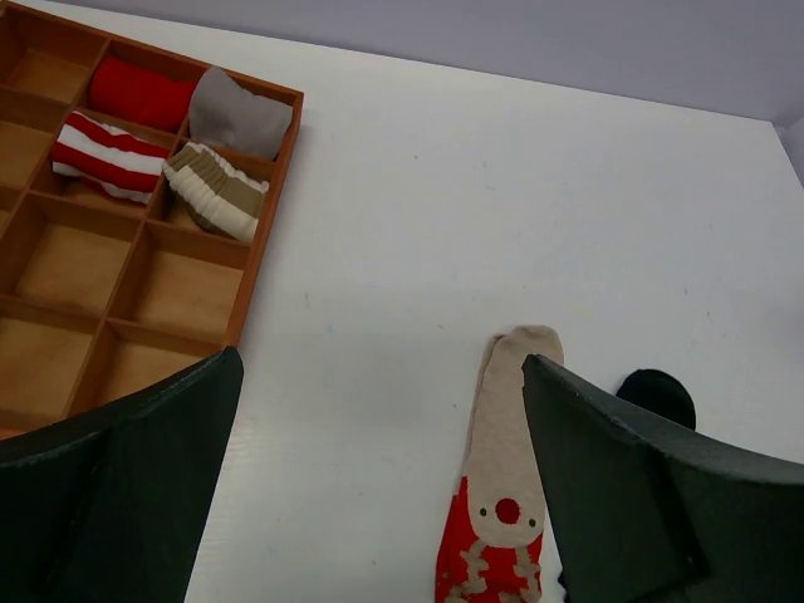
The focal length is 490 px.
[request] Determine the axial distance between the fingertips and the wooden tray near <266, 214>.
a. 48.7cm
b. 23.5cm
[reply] b
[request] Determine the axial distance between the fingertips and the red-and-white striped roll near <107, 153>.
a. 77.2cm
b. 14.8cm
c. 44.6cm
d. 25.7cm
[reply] d
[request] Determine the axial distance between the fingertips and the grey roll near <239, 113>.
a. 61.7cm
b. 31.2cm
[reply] b
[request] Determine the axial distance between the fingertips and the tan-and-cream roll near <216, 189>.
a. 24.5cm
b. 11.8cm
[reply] a
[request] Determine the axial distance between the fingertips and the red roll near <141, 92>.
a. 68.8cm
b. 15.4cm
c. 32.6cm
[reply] c
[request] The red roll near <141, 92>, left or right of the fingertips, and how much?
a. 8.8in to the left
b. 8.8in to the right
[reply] a
